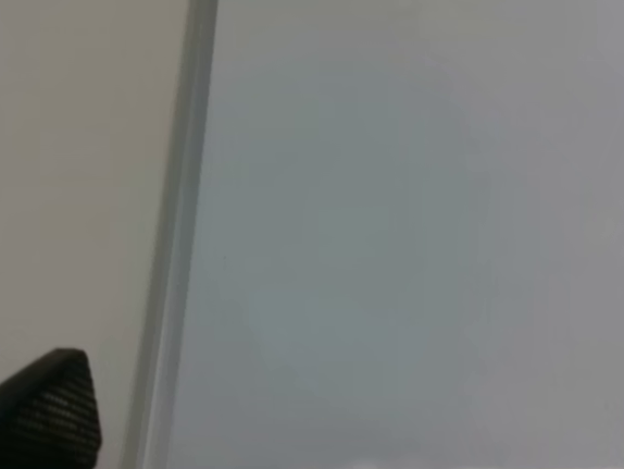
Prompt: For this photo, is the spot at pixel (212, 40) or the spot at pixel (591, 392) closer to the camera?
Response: the spot at pixel (591, 392)

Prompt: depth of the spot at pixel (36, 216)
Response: roughly 0.409 m

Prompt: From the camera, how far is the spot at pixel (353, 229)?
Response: roughly 0.401 m

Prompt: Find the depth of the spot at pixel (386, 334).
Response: roughly 0.359 m

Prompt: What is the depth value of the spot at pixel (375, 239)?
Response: roughly 0.396 m

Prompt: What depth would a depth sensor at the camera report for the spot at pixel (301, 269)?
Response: roughly 0.386 m

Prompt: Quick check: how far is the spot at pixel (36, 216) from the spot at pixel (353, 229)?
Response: roughly 0.194 m

